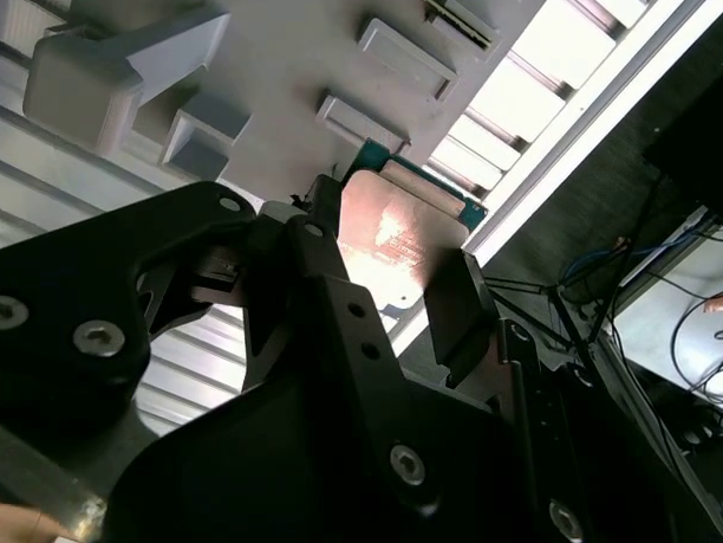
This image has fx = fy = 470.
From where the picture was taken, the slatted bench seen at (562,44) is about 264 mm away.
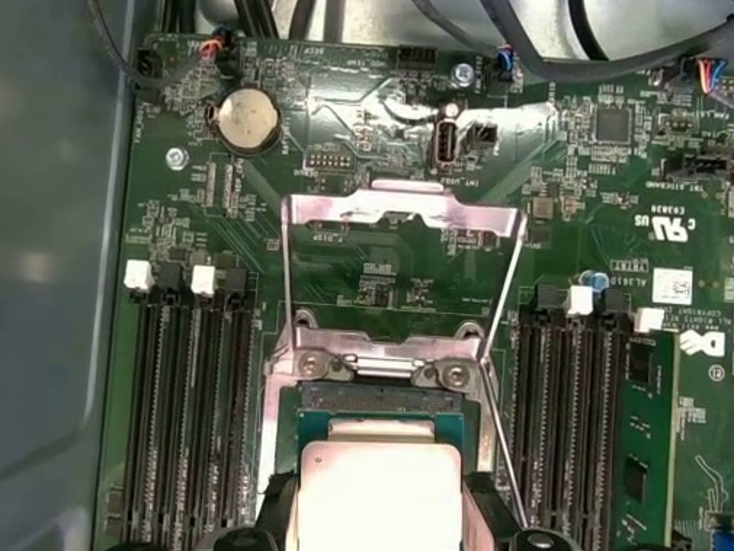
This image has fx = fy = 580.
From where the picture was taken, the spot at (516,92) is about 195 mm away.
